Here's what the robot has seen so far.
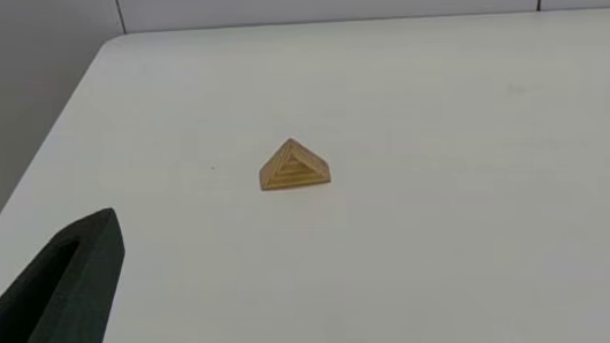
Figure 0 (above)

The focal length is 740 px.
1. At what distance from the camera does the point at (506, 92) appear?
59.2 cm
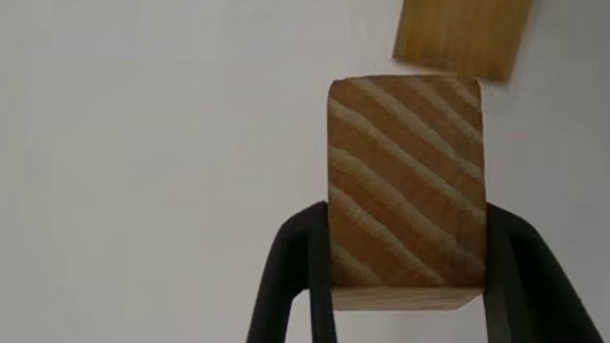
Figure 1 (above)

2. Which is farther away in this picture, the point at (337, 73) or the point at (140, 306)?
the point at (140, 306)
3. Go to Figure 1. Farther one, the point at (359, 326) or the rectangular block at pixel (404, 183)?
the point at (359, 326)
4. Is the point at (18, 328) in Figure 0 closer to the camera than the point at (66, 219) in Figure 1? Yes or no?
yes
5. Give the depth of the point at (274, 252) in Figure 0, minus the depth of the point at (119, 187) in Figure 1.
18.2 cm
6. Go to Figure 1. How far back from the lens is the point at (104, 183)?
27.5 cm
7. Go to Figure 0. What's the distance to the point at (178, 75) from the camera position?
67.0 cm
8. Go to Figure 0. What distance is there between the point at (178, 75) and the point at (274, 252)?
26.8 cm
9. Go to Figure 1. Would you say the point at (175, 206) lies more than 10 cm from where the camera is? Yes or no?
yes
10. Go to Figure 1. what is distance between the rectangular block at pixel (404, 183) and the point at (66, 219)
20.0 cm
